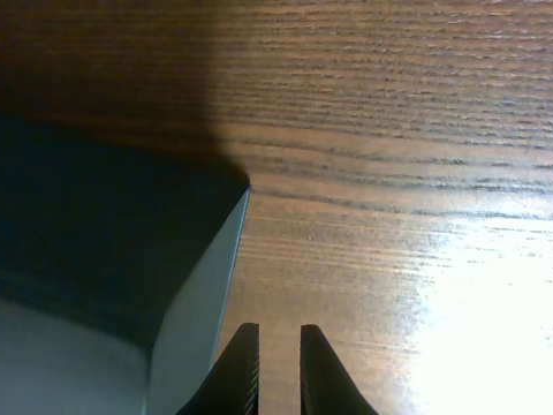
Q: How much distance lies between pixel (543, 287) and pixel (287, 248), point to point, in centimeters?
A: 10.3 cm
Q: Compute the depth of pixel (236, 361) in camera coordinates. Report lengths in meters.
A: 0.072 m
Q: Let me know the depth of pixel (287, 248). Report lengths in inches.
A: 6.3 in
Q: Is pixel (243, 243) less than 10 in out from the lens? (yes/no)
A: yes
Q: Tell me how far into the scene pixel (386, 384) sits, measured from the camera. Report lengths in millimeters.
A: 184 mm
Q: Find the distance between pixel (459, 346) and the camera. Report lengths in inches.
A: 6.5 in
